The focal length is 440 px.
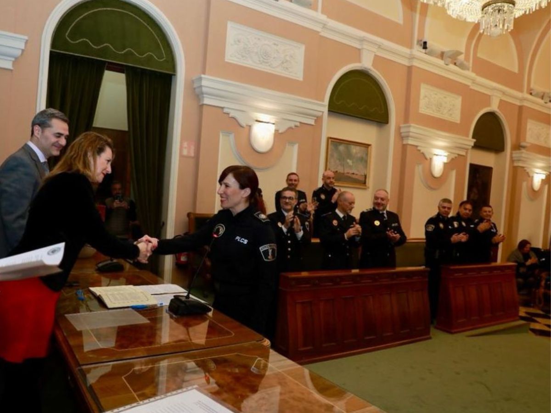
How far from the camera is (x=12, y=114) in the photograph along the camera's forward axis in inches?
174

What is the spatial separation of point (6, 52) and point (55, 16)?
0.64m

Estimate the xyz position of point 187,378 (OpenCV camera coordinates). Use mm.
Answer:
(-272, 531, 1340)

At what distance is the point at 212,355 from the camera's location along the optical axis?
1558 millimetres

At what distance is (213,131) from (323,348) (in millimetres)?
3106

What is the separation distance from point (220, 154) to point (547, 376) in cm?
425

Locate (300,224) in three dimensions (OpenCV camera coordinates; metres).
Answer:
(0.24, 0.18, 4.23)

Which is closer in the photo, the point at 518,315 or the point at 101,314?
the point at 101,314

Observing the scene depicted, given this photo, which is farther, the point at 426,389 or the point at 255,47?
the point at 255,47

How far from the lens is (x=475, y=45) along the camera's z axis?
28.6 feet

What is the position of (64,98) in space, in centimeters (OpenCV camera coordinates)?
(-232, -119, 480)

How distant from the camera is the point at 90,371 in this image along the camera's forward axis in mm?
1367

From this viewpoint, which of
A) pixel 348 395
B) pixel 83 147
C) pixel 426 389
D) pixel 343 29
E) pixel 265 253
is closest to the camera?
pixel 348 395

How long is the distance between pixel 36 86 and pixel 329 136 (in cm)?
427

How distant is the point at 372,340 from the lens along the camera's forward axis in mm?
4055

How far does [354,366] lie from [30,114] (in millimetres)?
4032

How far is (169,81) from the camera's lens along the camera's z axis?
5500 millimetres

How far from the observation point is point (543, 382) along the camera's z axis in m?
3.76

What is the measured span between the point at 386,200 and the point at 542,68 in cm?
799

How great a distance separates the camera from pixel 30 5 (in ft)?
14.6

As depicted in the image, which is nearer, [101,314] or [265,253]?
[101,314]

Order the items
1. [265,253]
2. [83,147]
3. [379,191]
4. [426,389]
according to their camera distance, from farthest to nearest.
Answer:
[379,191]
[426,389]
[265,253]
[83,147]

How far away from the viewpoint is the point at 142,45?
512 centimetres
